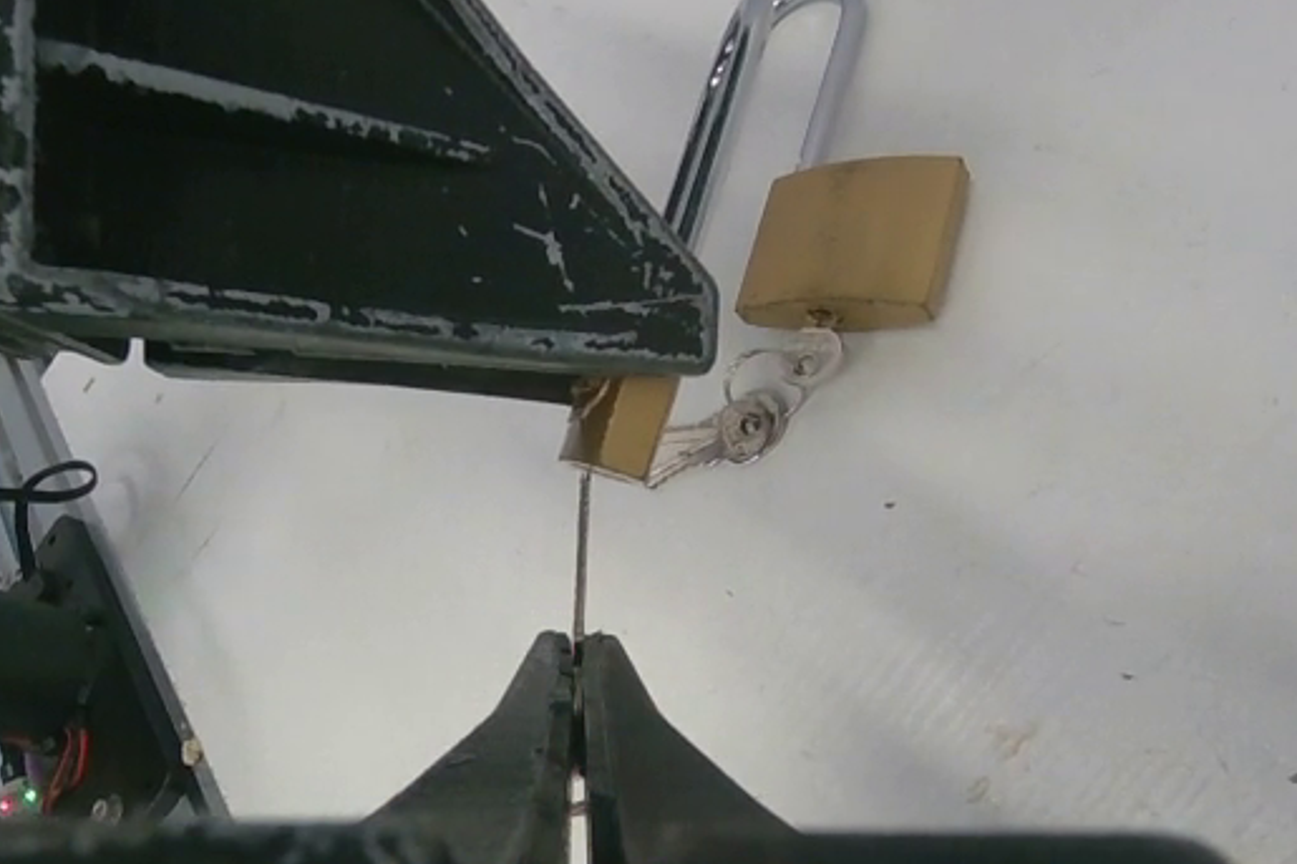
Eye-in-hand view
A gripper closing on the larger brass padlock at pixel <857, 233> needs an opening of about 55mm.
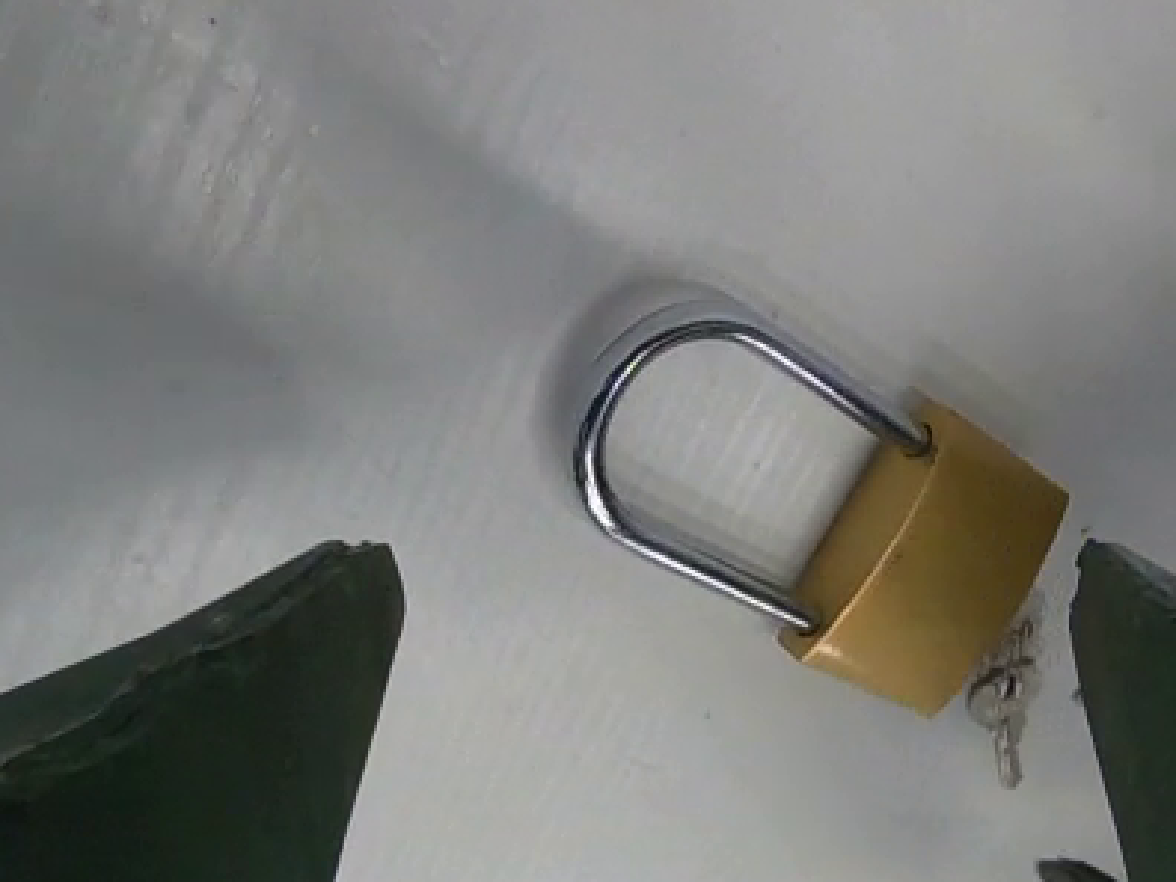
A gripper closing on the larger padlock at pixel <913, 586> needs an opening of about 46mm.
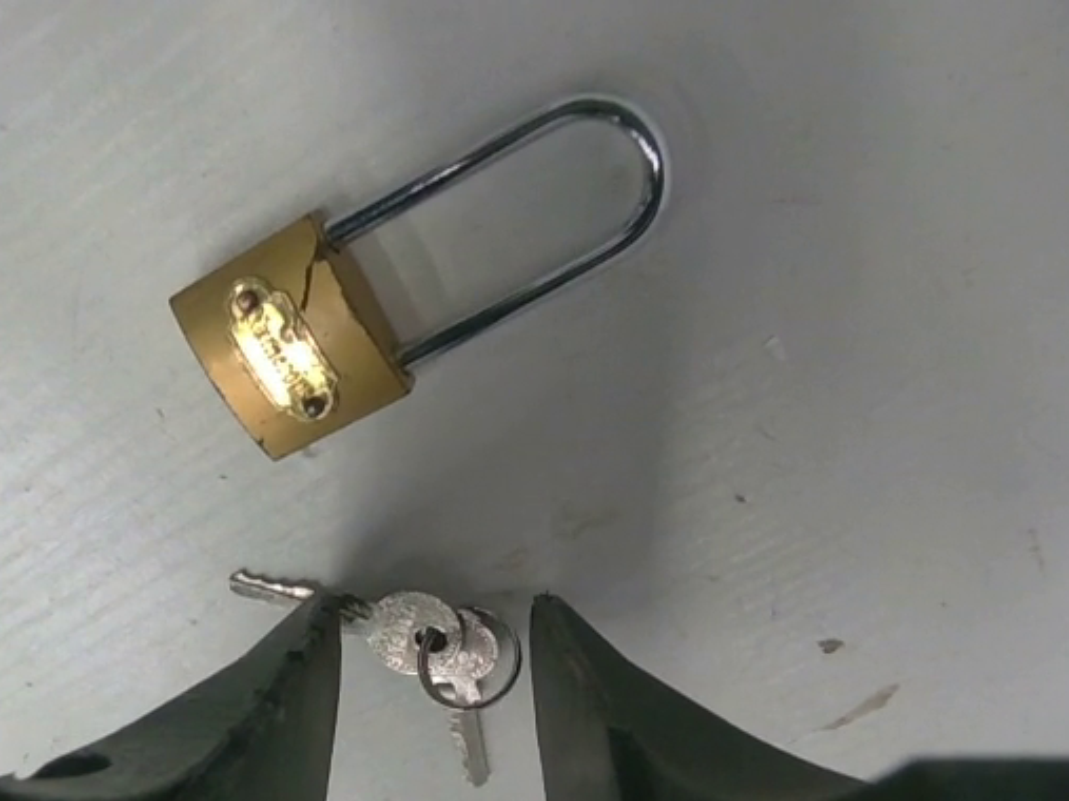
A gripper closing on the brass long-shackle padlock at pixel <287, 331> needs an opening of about 24mm.
